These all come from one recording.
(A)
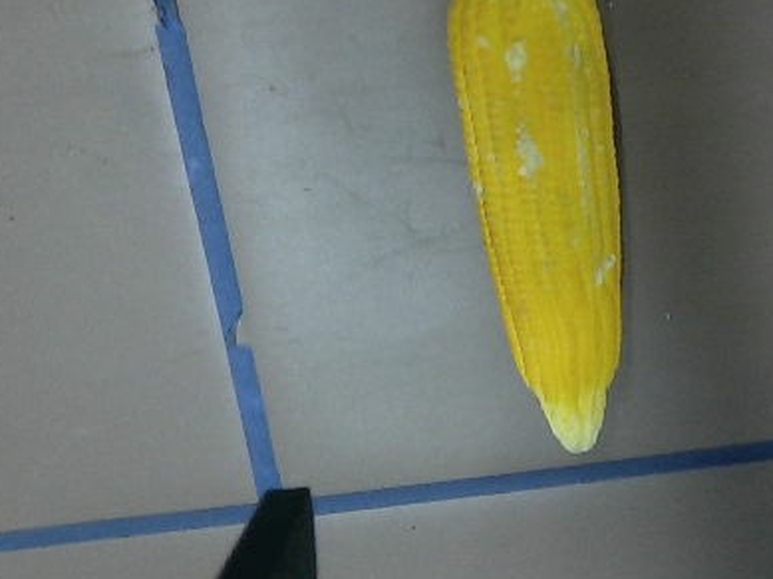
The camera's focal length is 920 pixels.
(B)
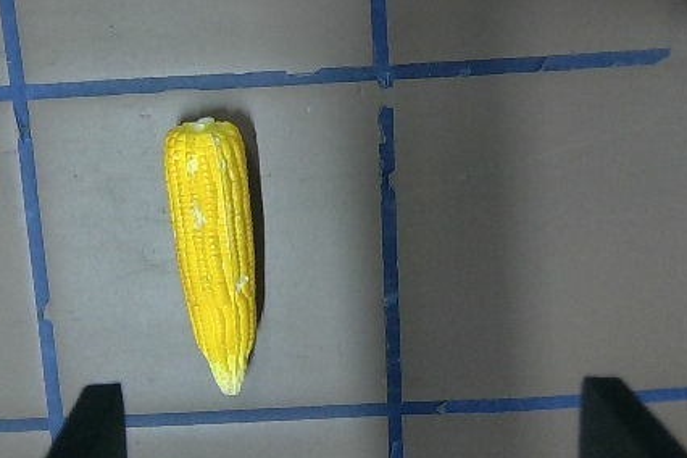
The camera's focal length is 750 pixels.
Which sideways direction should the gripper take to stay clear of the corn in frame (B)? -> Right
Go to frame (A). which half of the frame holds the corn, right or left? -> Right
